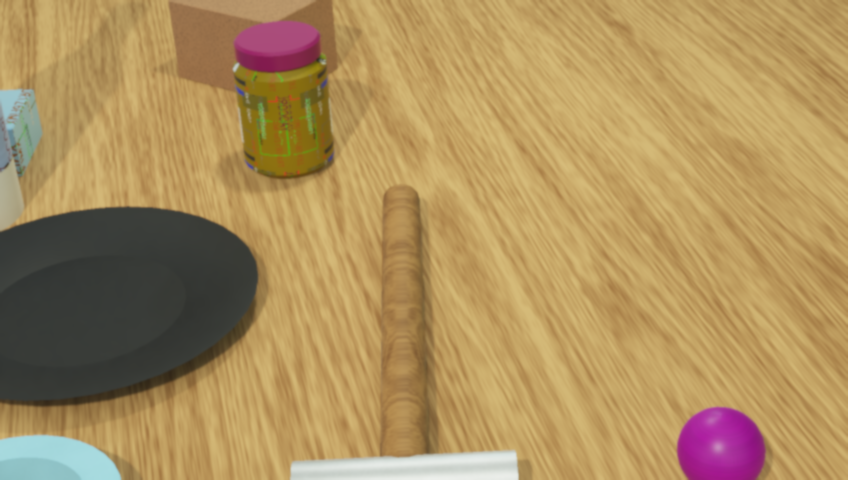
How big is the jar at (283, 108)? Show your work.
Actual size: about 11.1 cm
Edge pixels: (275, 21), (290, 178)
Apparent size = sqrt((290 - 275)^2 + (178 - 21)^2) = 158 px
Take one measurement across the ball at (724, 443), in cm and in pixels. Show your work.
Actual size: about 4.1 cm
Edge pixels: (677, 443), (764, 443)
Apparent size = 764 - 677 = 87 px
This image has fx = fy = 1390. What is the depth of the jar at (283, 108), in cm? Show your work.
Depth = focal length * actual size / apparent size = 1390 * 11.1 / 158 = 97.7 cm
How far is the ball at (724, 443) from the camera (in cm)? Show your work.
Depth = focal length * actual size / apparent size = 1390 * 4.1 / 87 = 65.5 cm
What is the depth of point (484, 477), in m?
0.673
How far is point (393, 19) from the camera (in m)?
1.247
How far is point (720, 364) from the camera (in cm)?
78.0
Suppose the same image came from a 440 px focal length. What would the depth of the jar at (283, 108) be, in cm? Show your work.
Depth = focal length * actual size / apparent size = 440 * 11.1 / 158 = 30.9 cm
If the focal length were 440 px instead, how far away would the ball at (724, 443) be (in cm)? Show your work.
Depth = focal length * actual size / apparent size = 440 * 4.1 / 87 = 20.7 cm
